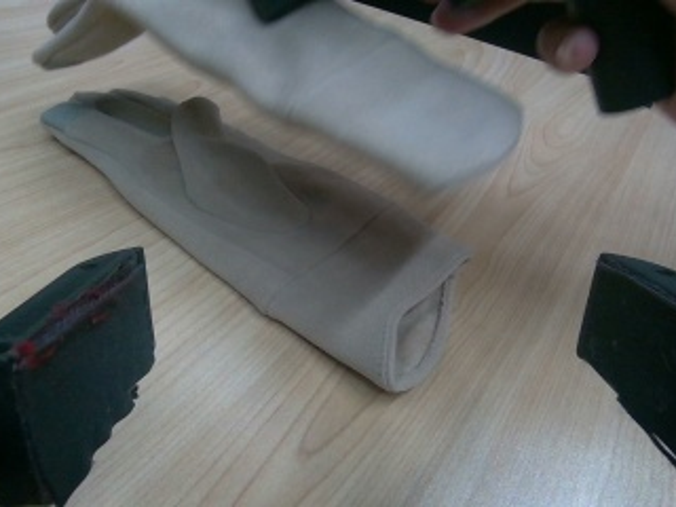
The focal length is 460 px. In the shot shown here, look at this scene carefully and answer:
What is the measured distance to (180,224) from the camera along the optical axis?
0.661 feet

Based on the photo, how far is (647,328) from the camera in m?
0.073

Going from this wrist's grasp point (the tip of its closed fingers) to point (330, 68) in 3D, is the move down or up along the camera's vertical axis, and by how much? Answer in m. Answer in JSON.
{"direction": "up", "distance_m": 0.071}

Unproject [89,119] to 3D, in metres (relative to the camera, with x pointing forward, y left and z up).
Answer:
(0.245, 0.137, 0.074)

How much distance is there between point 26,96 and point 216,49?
19.1cm

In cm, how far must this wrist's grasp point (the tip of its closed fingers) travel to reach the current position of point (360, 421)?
6.2

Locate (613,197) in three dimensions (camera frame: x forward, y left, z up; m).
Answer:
(0.273, -0.162, 0.033)

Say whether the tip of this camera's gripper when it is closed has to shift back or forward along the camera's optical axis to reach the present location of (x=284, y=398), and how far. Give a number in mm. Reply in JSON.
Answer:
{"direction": "forward", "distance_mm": 40}

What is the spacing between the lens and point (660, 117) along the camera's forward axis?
366mm

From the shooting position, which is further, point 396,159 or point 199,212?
point 199,212

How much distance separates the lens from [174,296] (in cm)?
17.8

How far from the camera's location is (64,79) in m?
0.300

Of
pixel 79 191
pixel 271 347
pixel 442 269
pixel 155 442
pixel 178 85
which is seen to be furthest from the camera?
pixel 178 85

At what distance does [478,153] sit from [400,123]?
0.027 m

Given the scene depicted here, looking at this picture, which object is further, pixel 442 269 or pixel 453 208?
pixel 453 208

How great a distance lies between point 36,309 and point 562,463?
0.155 m

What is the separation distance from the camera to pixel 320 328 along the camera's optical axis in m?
0.168

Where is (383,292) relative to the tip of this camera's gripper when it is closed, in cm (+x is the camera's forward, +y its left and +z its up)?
(7.0, -1.1, -0.9)

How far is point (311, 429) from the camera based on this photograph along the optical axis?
0.146 meters

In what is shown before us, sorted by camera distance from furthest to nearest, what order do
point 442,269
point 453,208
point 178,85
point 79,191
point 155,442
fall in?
point 178,85, point 453,208, point 79,191, point 442,269, point 155,442

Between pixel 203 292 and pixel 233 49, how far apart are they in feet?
0.303

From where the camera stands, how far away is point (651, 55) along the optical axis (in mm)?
143

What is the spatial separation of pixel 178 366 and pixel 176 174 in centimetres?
10.7

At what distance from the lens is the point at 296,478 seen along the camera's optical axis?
134mm

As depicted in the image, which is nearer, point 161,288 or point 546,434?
point 546,434

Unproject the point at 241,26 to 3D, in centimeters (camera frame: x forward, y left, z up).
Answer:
(16.3, 3.5, 8.2)

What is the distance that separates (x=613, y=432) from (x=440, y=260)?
0.087m
